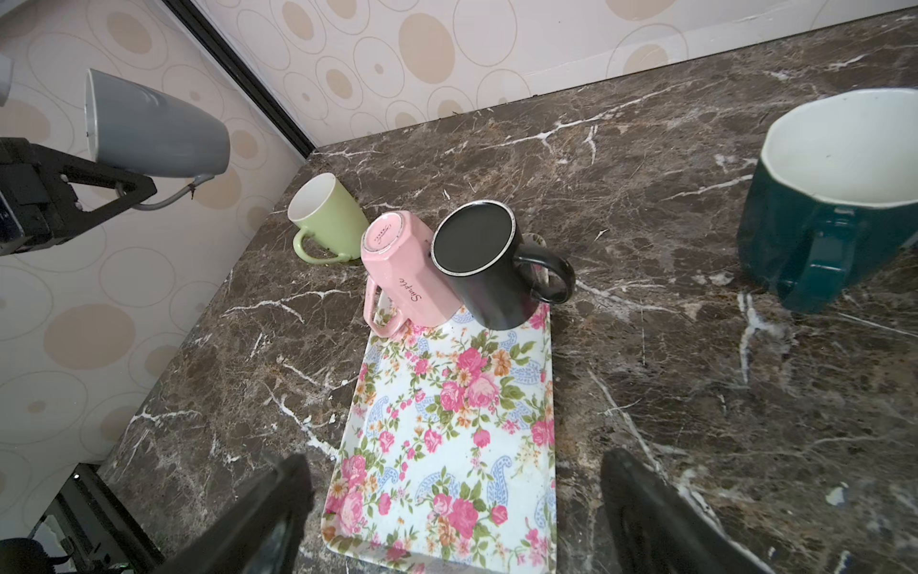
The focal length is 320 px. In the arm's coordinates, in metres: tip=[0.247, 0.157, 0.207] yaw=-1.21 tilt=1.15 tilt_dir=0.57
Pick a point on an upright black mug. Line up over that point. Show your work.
Upright black mug: at (491, 278)
Where the gripper would land: (566, 509)
Gap right in the picture ≈ -0.015 m
Gap up in the picture ≈ 0.144 m
Picture right, in the arm's axes = (cos(yaw), sin(yaw)) = (cos(-1.21), sin(-1.21)) = (0.353, -0.936)
Picture up, in the arm's axes = (-sin(yaw), cos(yaw)) = (0.936, 0.353)
Move = gap right * picture right + gap up * picture up = -0.015 * (0.353, -0.936) + 0.144 * (0.936, 0.353) = (0.129, 0.065) m
Goal = tip + move = (0.247, 0.157) + (0.129, 0.065) = (0.376, 0.222) m
Length of the move = sqrt(0.129^2 + 0.065^2) = 0.144 m
Already lined up (within 0.02 m)? 0.144 >= 0.02, so no
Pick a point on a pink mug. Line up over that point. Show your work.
Pink mug: at (402, 278)
Where the gripper would land: (566, 509)
Gap right in the picture ≈ -0.103 m
Gap up in the picture ≈ 0.171 m
Picture right, in the arm's axes = (cos(yaw), sin(yaw)) = (cos(-1.21), sin(-1.21)) = (0.353, -0.936)
Picture up, in the arm's axes = (-sin(yaw), cos(yaw)) = (0.936, 0.353)
Move = gap right * picture right + gap up * picture up = -0.103 * (0.353, -0.936) + 0.171 * (0.936, 0.353) = (0.124, 0.157) m
Goal = tip + move = (0.247, 0.157) + (0.124, 0.157) = (0.371, 0.314) m
Length of the move = sqrt(0.124^2 + 0.157^2) = 0.200 m
Already lined up (within 0.02 m)? 0.200 >= 0.02, so no
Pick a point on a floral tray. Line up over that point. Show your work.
Floral tray: at (360, 413)
Where the gripper would land: (566, 509)
Gap right in the picture ≈ -0.199 m
Gap up in the picture ≈ 0.087 m
Picture right, in the arm's axes = (cos(yaw), sin(yaw)) = (cos(-1.21), sin(-1.21)) = (0.353, -0.936)
Picture up, in the arm's axes = (-sin(yaw), cos(yaw)) = (0.936, 0.353)
Move = gap right * picture right + gap up * picture up = -0.199 * (0.353, -0.936) + 0.087 * (0.936, 0.353) = (0.011, 0.217) m
Goal = tip + move = (0.247, 0.157) + (0.011, 0.217) = (0.258, 0.374) m
Length of the move = sqrt(0.011^2 + 0.217^2) = 0.217 m
Already lined up (within 0.02 m)? 0.217 >= 0.02, so no
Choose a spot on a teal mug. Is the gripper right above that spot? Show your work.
Teal mug: at (804, 233)
Where the gripper would land: (566, 509)
Gap right in the picture ≈ 0.169 m
Gap up in the picture ≈ 0.111 m
Picture right, in the arm's axes = (cos(yaw), sin(yaw)) = (cos(-1.21), sin(-1.21)) = (0.353, -0.936)
Picture up, in the arm's axes = (-sin(yaw), cos(yaw)) = (0.936, 0.353)
Move = gap right * picture right + gap up * picture up = 0.169 * (0.353, -0.936) + 0.111 * (0.936, 0.353) = (0.164, -0.119) m
Goal = tip + move = (0.247, 0.157) + (0.164, -0.119) = (0.411, 0.038) m
Length of the move = sqrt(0.164^2 + (-0.119)^2) = 0.203 m
Lined up (within 0.02 m)? 0.203 >= 0.02, so no
